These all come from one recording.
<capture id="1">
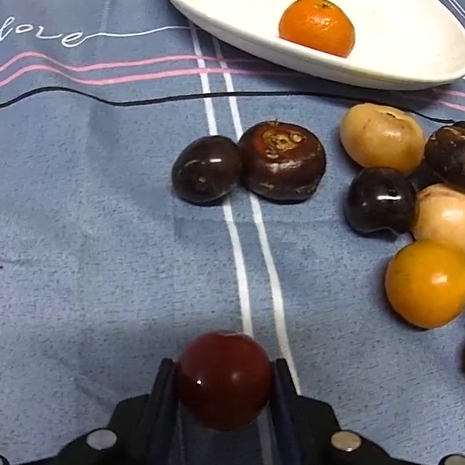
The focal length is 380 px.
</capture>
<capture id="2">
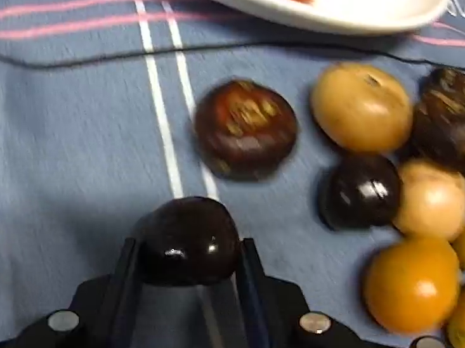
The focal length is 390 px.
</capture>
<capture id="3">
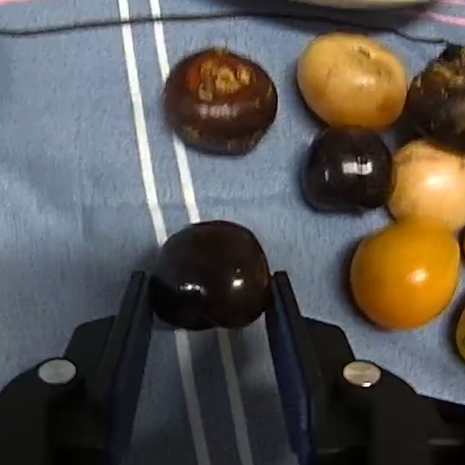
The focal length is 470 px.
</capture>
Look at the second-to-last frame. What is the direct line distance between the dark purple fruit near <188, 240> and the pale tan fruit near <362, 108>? 8.8 centimetres
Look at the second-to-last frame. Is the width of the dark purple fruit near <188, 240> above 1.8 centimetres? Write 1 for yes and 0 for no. 1
